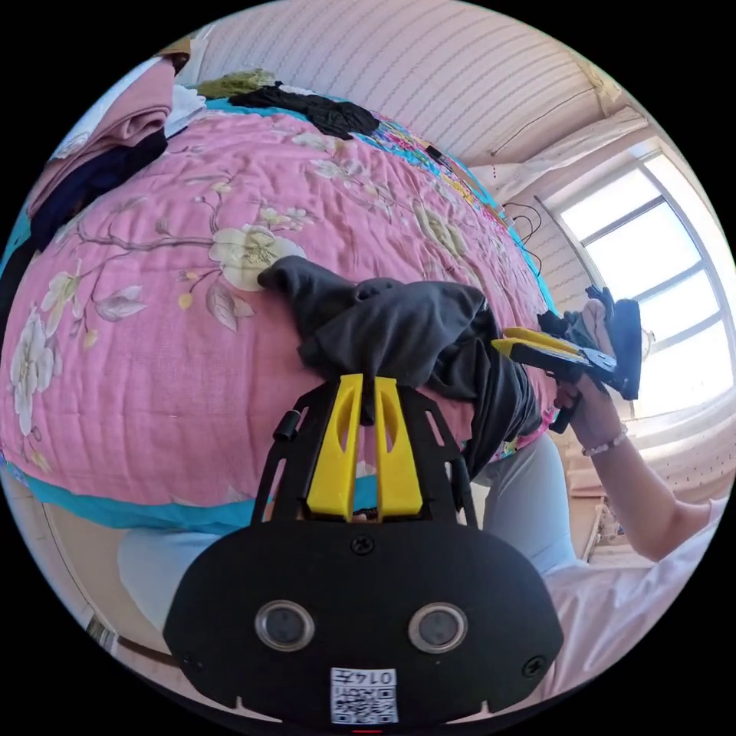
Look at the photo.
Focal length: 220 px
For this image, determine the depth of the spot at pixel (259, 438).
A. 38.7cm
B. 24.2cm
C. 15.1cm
C. 15.1cm
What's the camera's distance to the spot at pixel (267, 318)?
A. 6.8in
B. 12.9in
A. 6.8in
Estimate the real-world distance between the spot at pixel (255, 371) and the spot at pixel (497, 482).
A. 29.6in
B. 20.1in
B. 20.1in
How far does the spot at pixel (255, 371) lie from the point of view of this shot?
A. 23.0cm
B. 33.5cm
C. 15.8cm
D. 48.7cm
C. 15.8cm
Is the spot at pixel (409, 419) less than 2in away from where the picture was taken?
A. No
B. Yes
A. No
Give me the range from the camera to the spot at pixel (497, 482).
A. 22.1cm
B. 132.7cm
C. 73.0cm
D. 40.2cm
D. 40.2cm
